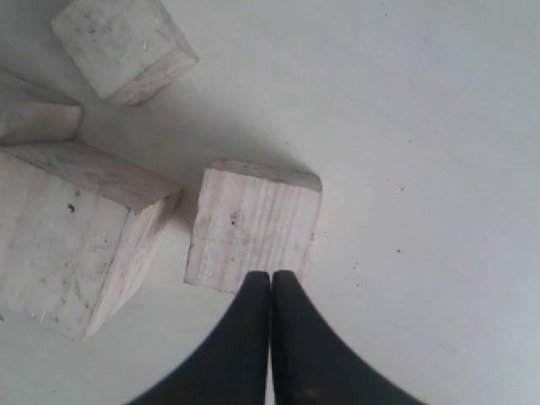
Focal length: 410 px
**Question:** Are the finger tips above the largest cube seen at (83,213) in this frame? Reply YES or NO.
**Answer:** NO

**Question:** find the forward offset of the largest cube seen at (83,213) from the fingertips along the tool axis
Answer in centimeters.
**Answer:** ~4.7 centimeters

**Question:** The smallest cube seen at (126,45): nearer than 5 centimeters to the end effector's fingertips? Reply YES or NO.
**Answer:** NO

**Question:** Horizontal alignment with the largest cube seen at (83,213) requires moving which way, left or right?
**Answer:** left

